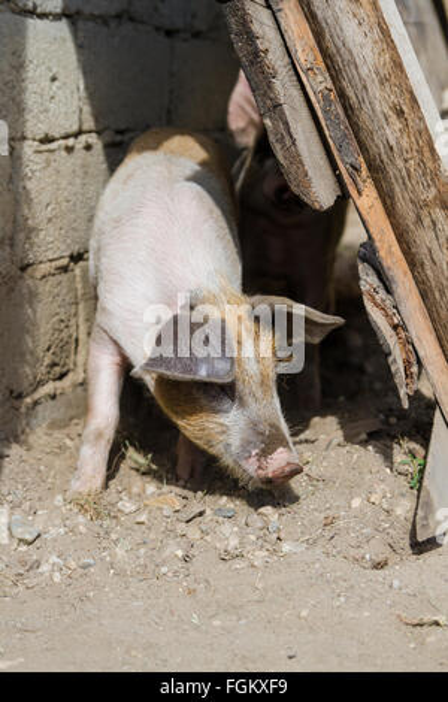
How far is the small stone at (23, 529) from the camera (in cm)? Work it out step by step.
Edge pixels: (9, 530), (40, 530)
Actual span ≈ 12.1 cm
Span in the image = 40 - 9 = 31 px
Focal length ≈ 940 px
Distance = focal length · actual span / span in the image = 940 · 12.1 / 31 = 366.9 cm
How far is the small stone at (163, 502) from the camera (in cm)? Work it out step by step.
Edge pixels: (145, 500), (181, 507)
Actual span ≈ 15.2 cm
Span in the image = √((181 - 145)² + (507 - 500)²) = 37 px
Distance = focal length · actual span / span in the image = 940 · 15.2 / 37 = 386.2 cm
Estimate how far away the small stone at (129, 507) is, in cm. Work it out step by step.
Edge pixels: (117, 507), (138, 507)
Actual span ≈ 8.6 cm
Span in the image = 138 - 117 = 21 px
Distance = focal length · actual span / span in the image = 940 · 8.6 / 21 = 385.0 cm
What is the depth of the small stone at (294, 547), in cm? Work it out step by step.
Edge pixels: (282, 547), (305, 546)
Actual span ≈ 8.8 cm
Span in the image = √((305 - 282)² + (547 - 546)²) = 23 px
Distance = focal length · actual span / span in the image = 940 · 8.8 / 23 = 359.7 cm
